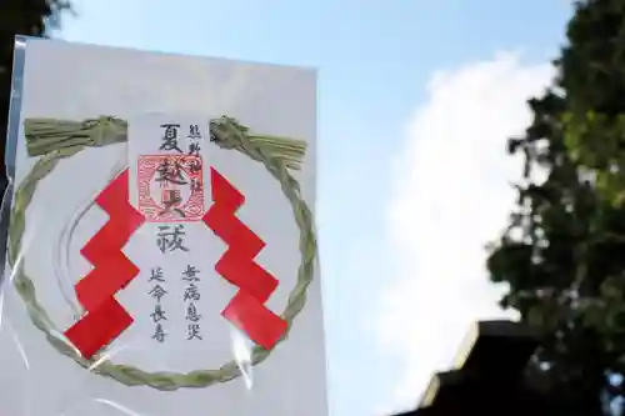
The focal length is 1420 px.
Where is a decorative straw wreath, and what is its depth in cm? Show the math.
Position in the image: (115, 131)
Opposite edges: (13, 214), (315, 246)
Size in pixels = √((315 - 13)² + (246 - 214)²) = 304 px
True size ≈ 17.1 cm
Depth = focal length · true size / size in pixels = 1420 · 17.1 / 304 = 79.9 cm
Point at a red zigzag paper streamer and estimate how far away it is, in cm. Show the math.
Position in the image: (108, 272)
Opposite edges: (90, 357), (125, 170)
Size in pixels = √((125 - 90)² + (357 - 170)²) = 190 px
True size ≈ 10.5 cm
Depth = focal length · true size / size in pixels = 1420 · 10.5 / 190 = 78.5 cm
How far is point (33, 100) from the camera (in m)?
0.802
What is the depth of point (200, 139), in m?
0.825
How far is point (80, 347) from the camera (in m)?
0.770
